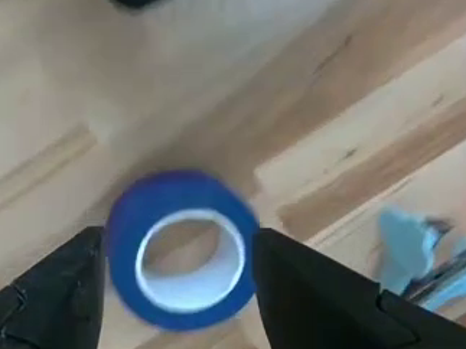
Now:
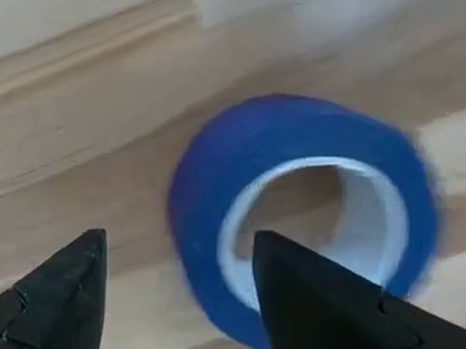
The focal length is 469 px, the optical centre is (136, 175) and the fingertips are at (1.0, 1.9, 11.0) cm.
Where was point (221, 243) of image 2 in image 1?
[136, 271]
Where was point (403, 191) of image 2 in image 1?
[239, 228]
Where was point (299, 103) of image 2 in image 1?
[170, 177]
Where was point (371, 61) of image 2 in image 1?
[210, 138]
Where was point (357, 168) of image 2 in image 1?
[210, 216]
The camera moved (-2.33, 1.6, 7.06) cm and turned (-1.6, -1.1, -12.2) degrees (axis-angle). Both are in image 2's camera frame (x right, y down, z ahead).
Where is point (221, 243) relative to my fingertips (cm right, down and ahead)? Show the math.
Same point in image 1: (136, 271)
Lens distortion: small
With the camera's turn undone = (136, 271) rotated by (1.6, 1.1, 12.2) degrees = (126, 256)
Parallax in x = 126 - 221 = -95 px
Pixels from centre = 126 - 136 = -10 px
Depth = (focal length * move right - pixels from centre * move ahead) / parallax = (469 * (-2.33) - (-10) * 7.06) / (-95) = (-1092.77 - (-70.6)) / (-95) = -1022.17 / (-95) = 10.8 cm
Right of the camera = (x - centre x) * depth / focal length = (221 - 136) * 10.8 / 469 = 2.0 cm
Down from the camera = (y - centre y) * depth / focal length = (243 - 175) * 10.8 / 469 = 1.6 cm
From the fingertips = (right, down, depth) - fingertips = (2.0, 1.6, 10.8) - (1.0, 1.9, 11.0) = (1.0, -0.3, -0.2) cm
Is that point where the fingertips would close? yes
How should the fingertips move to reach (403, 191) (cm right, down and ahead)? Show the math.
Same point in image 1: (239, 228)
Lens distortion: small
With the camera's turn undone = (239, 228) rotated by (1.6, 1.1, 12.2) degrees = (236, 237)
Parallax in x = 236 - 403 = -167 px
Pixels from centre = 236 - 136 = 100 px
Depth = (focal length * move right - pixels from centre * move ahead) / parallax = (469 * (-2.33) - 100 * 7.06) / (-167) = (-1092.77 - 706) / (-167) = -1798.77 / (-167) = 10.8 cm
Right of the camera = (x - centre x) * depth / focal length = (403 - 136) * 10.8 / 469 = 6.1 cm
Down from the camera = (y - centre y) * depth / focal length = (191 - 175) * 10.8 / 469 = 0.4 cm
From the fingertips = (right, down, depth) - fingertips = (6.1, 0.4, 10.8) - (1.0, 1.9, 11.0) = (5.1, -1.5, -0.2) cm
Is that point where the fingertips would close? no
